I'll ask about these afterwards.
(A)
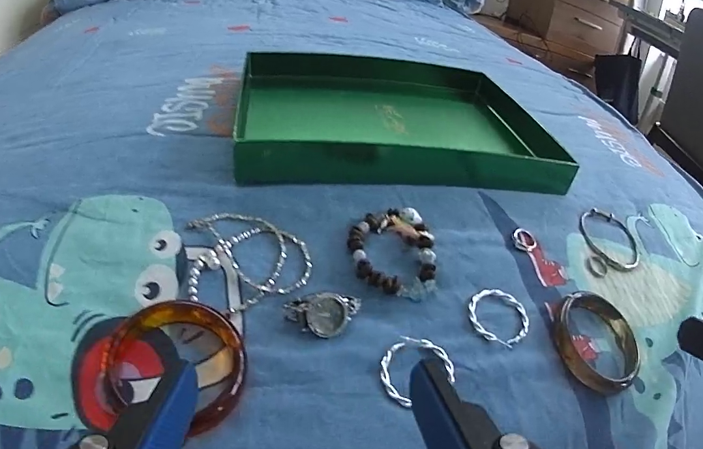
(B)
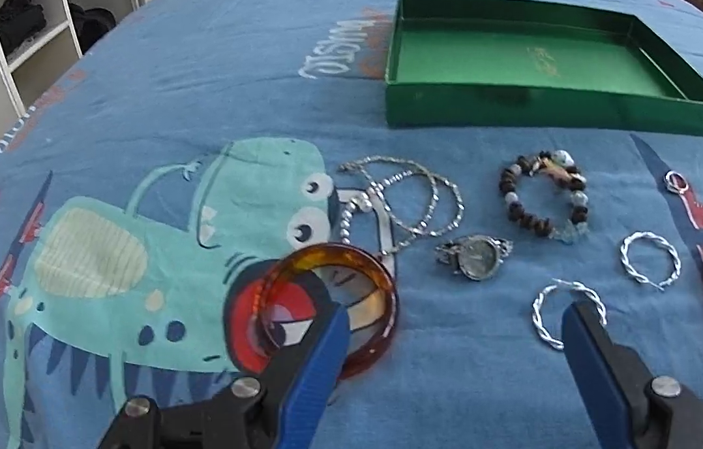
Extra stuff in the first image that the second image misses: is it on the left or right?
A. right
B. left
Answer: A
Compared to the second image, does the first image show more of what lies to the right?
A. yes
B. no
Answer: A
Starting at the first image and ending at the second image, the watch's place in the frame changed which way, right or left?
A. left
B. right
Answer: B
